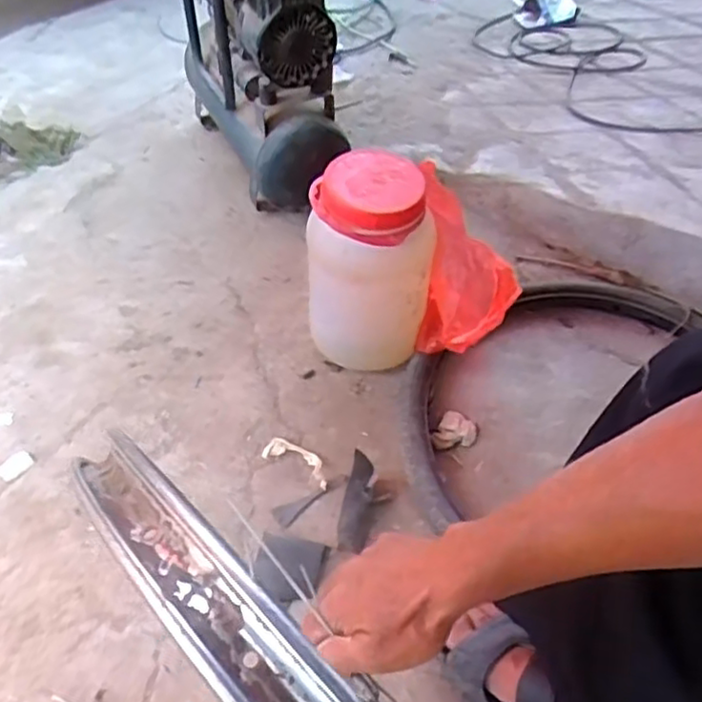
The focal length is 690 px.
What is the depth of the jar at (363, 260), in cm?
95.1
